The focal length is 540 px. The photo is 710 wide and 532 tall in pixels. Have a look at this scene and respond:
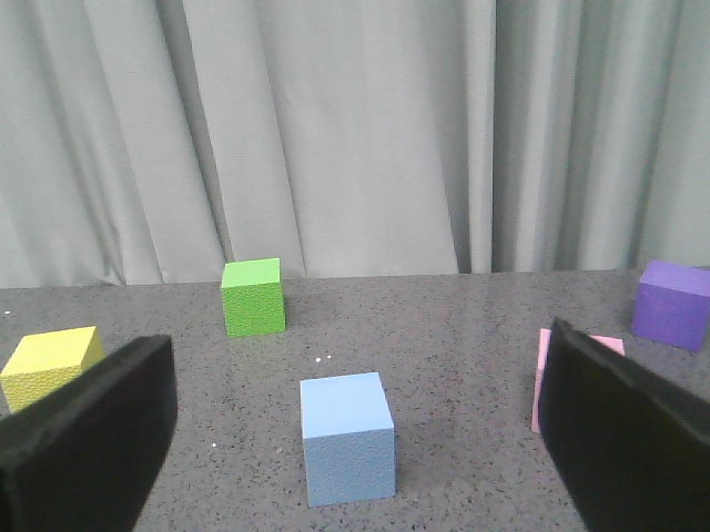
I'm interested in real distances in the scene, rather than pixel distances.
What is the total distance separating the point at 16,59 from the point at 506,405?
0.624 meters

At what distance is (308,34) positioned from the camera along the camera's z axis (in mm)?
614

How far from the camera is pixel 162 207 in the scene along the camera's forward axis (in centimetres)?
65.8

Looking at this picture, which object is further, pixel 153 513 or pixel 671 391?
pixel 153 513

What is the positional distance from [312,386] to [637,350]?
1.065ft

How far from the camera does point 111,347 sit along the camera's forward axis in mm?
572

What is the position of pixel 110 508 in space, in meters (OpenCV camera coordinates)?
(-0.035, 0.038, 0.077)

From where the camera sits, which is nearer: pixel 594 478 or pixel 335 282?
pixel 594 478

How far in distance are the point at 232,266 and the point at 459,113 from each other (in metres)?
0.319

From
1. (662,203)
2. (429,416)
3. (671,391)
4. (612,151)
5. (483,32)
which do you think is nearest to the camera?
(671,391)

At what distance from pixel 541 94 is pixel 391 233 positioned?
0.779 ft

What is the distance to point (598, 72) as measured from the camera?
2.079 ft

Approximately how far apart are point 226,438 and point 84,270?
1.250ft

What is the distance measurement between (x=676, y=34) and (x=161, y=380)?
0.707 metres

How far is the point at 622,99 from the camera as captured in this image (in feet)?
2.036

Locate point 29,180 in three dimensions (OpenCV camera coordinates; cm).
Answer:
(-39.3, -7.4, 66.0)

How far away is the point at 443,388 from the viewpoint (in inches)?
19.06

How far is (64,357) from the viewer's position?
1.470 feet

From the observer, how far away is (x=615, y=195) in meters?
0.661

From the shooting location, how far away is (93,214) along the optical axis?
0.690m

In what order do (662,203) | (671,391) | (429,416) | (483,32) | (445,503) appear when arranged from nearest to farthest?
(671,391)
(445,503)
(429,416)
(483,32)
(662,203)

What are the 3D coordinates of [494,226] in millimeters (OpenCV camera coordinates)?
(182, -19, 717)

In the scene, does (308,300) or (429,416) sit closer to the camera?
(429,416)
